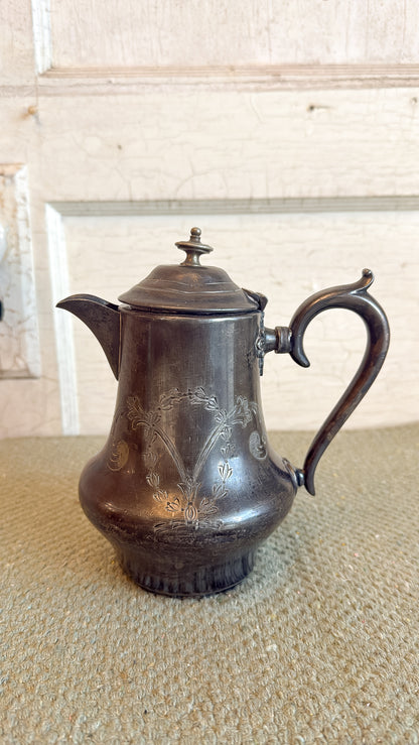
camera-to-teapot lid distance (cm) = 41.8
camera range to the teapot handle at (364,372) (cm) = 46.6
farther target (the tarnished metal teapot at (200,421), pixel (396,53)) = pixel (396,53)
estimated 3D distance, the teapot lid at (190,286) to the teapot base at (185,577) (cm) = 18.0
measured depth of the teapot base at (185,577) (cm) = 44.6
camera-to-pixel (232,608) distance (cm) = 44.2
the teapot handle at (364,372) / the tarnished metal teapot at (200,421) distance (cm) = 11.8
